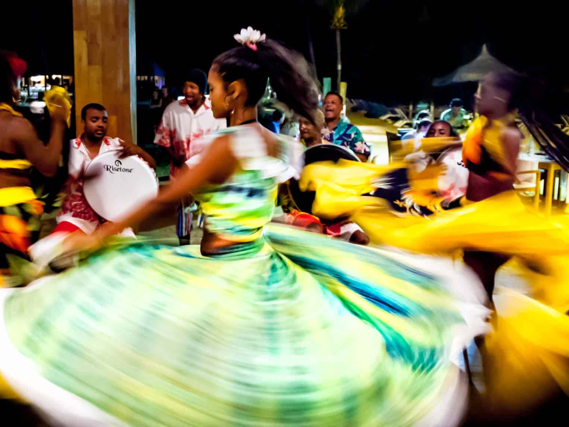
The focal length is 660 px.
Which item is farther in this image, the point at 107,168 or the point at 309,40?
the point at 309,40

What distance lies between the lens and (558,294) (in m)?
2.79

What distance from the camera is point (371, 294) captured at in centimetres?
256

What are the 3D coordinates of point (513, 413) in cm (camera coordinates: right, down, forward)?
(87, 76, 255)

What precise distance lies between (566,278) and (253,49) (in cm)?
160

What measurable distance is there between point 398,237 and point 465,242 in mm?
317

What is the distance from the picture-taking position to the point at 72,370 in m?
2.03

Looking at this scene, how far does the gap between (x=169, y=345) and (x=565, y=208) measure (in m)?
8.40

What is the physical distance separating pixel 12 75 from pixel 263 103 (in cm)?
156

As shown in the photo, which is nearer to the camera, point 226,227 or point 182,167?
point 226,227

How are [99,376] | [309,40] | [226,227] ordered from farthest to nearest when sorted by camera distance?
[309,40]
[226,227]
[99,376]

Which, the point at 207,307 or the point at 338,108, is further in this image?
the point at 338,108

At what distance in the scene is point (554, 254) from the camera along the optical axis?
2.89 metres

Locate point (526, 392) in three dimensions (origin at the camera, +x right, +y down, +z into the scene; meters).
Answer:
(0.92, 0.68, 2.55)

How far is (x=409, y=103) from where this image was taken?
3093 centimetres

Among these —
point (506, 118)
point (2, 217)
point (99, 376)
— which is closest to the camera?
point (99, 376)

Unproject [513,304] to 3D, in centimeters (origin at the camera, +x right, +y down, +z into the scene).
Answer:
(93, 37, 275)

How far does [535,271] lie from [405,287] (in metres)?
0.73

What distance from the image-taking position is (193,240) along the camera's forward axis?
7.12m

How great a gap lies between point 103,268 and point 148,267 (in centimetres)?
16

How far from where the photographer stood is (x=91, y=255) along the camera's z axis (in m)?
2.42

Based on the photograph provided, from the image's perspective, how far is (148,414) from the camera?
6.45ft

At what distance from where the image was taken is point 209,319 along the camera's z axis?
2.16 metres
